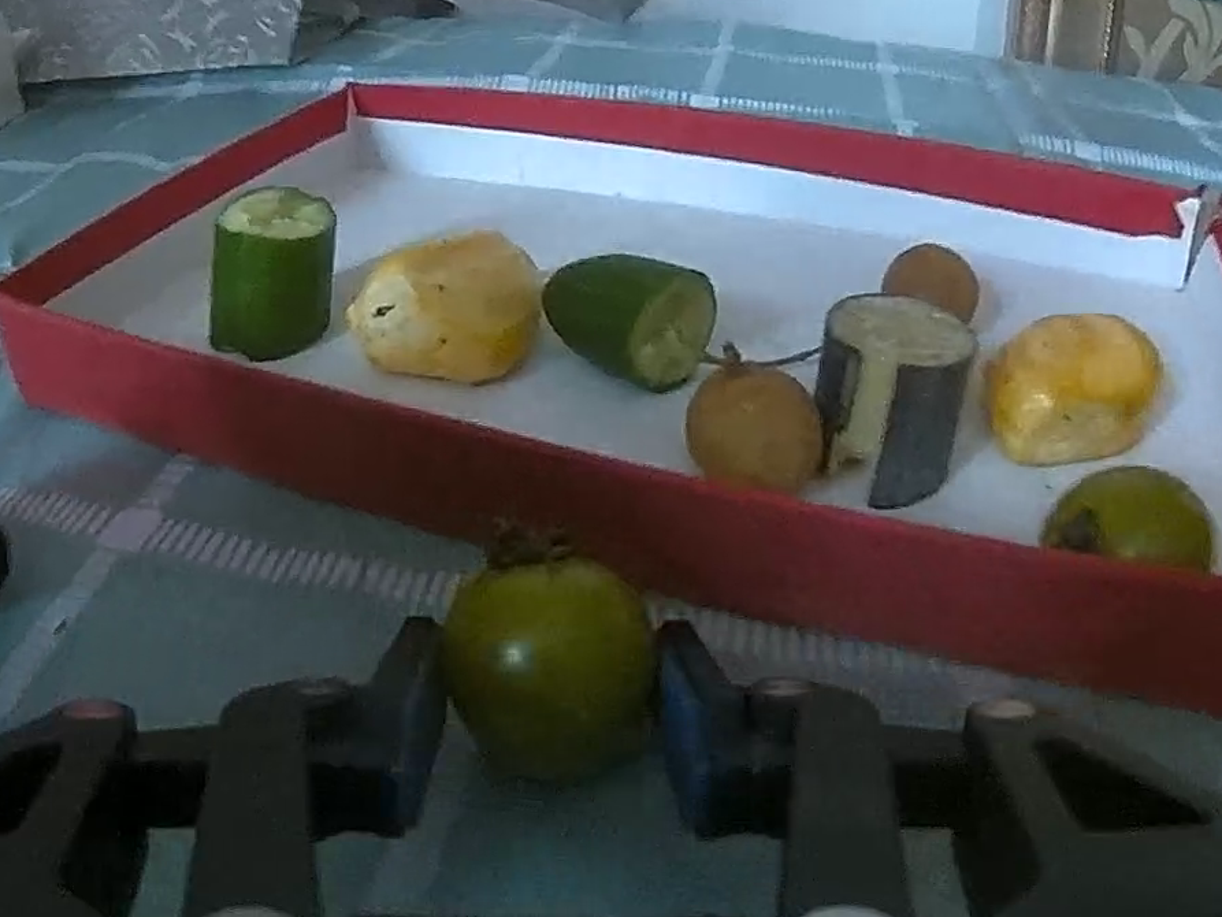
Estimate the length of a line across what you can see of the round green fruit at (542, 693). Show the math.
Real size ≈ 3.2 cm
Endpoints: (530, 780), (563, 549)
Size in the image = √((563 - 530)² + (780 - 549)²) = 233 px
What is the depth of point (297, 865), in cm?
6.5
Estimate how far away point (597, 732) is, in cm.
12.7
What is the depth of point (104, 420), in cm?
24.2
